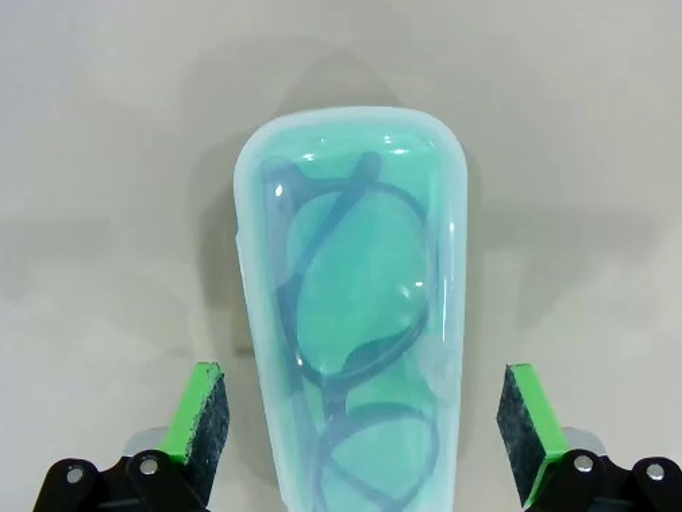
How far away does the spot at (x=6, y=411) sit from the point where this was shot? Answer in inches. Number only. 6.7
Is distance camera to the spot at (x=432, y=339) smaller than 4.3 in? no
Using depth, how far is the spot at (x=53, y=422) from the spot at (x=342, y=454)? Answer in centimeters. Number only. 12.3
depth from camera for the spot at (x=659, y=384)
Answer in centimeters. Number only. 18.6
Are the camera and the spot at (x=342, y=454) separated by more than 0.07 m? yes
